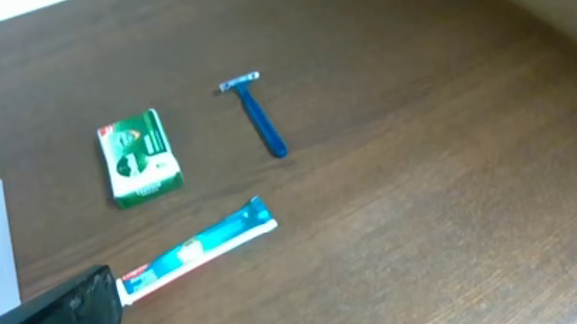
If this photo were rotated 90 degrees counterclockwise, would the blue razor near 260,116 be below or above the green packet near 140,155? above
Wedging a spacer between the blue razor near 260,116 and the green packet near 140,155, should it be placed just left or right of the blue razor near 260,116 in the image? left
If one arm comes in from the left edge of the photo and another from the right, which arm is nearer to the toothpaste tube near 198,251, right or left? left
